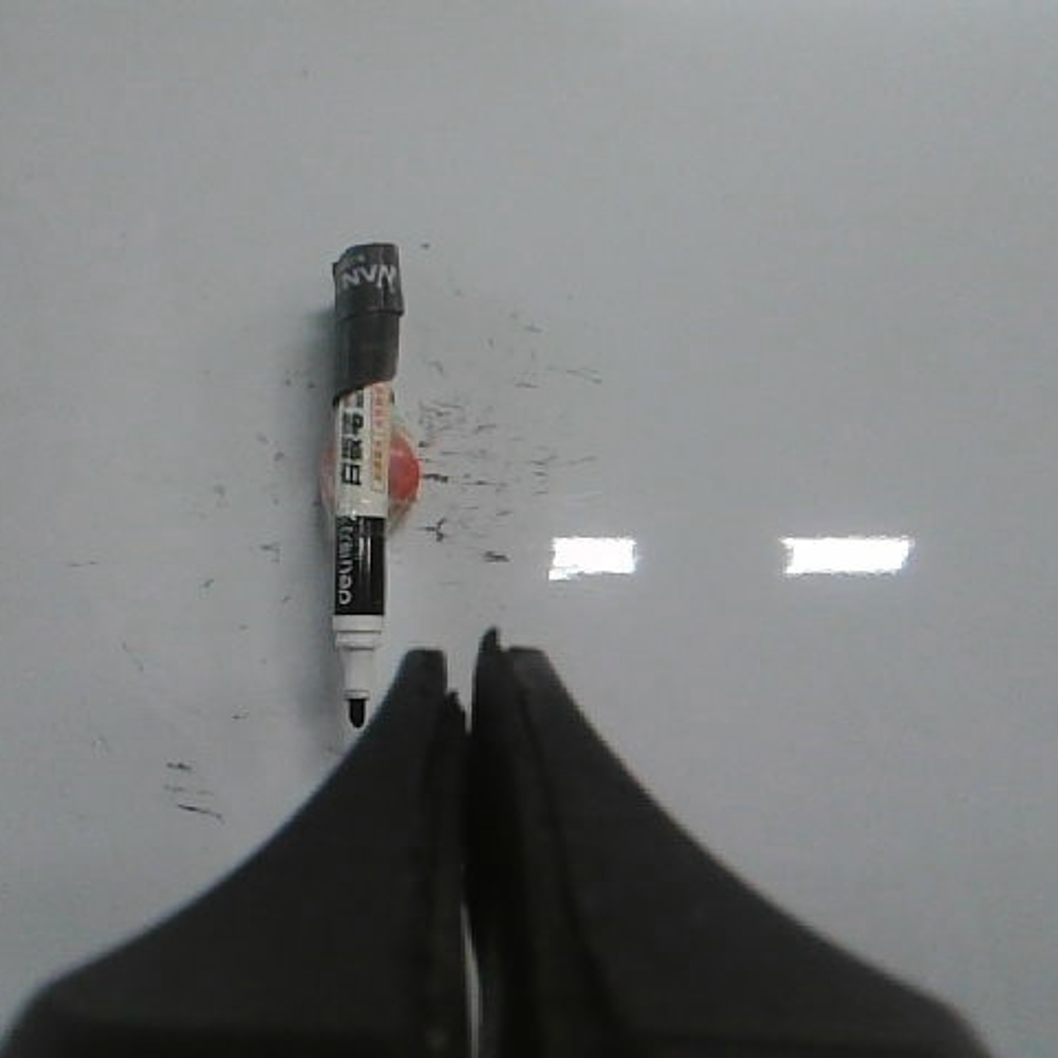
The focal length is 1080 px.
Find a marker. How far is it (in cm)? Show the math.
Location: (369, 270)
Edges: (368, 245), (368, 697)
Apparent size = 697 − 245 = 452 px
Physical size ≈ 13.0 cm
Depth = focal length × physical size ÷ apparent size = 1080 × 13.0 ÷ 452 = 31.1 cm
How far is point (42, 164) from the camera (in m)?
0.34
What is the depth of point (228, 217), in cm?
34.3
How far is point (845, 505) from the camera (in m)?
0.34
